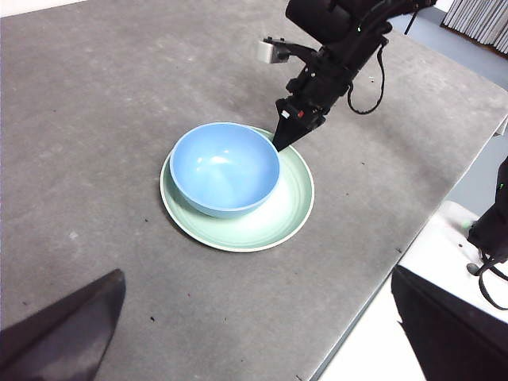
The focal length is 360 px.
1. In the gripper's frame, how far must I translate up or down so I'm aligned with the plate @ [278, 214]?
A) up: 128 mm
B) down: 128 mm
B) down: 128 mm
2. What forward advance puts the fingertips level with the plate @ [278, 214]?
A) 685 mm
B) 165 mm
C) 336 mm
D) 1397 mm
C) 336 mm
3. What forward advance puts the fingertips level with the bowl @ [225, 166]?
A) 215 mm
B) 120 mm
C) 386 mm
C) 386 mm
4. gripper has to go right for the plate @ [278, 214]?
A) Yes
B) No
A) Yes
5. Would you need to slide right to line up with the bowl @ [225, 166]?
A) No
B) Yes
A) No
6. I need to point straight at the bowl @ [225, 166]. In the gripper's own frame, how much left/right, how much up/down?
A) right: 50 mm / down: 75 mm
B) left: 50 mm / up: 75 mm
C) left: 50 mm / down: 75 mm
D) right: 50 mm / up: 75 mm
C) left: 50 mm / down: 75 mm
